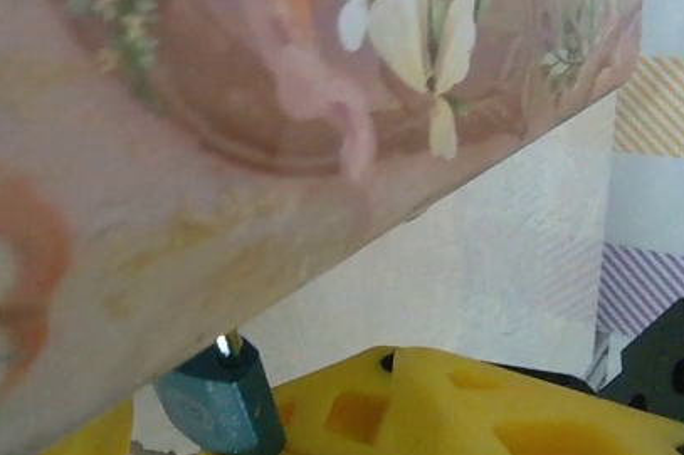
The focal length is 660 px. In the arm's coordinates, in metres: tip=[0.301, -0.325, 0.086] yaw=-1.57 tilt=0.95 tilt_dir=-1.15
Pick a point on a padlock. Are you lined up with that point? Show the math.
Padlock: pixel (219, 400)
Where the gripper would land, going straight down: (196, 358)
Gap right in the image ≈ 0.006 m
Gap up in the image ≈ -0.009 m
Image right, in the arm's axes = (cos(yaw), sin(yaw)) = (cos(-1.57), sin(-1.57)) = (0.001, -1.000)
Image up, in the arm's axes = (-sin(yaw), cos(yaw)) = (1.000, 0.001)
Move = gap right · image right + gap up · image up = 0.006 · (0.001, -1.000) + (-0.009) · (1.000, 0.001) = (-0.009, -0.006) m
Goal = tip + move = (0.301, -0.325) + (-0.009, -0.006) = (0.292, -0.331) m
Distance to move = √((-0.009)² + (-0.006)²) = 0.011 m
Lined up (within 0.02 m)? 0.011 < 0.02, so yes
